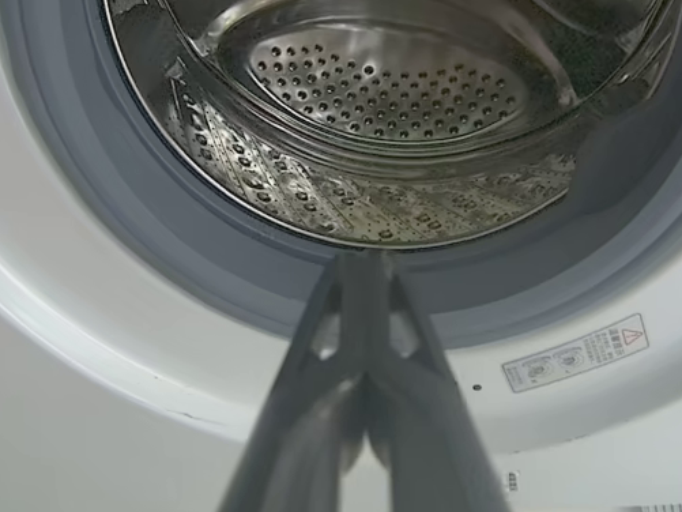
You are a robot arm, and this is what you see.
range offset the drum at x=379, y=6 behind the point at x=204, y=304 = 263 millimetres.
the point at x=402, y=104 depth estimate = 727 millimetres.
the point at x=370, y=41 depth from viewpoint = 685 millimetres.
